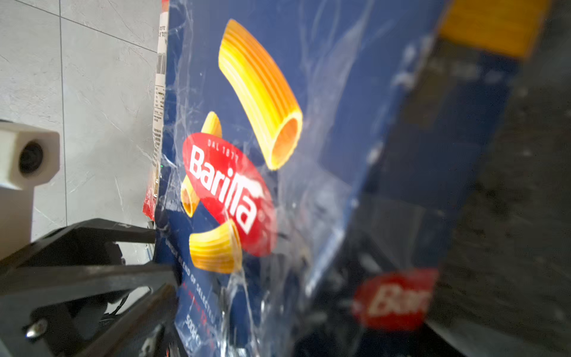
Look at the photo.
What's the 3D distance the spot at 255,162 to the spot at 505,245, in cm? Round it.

8

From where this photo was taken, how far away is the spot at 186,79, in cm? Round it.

11

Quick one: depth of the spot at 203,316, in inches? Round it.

4

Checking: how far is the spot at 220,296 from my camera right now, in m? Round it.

0.09

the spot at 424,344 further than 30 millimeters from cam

yep

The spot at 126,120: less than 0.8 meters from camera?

yep

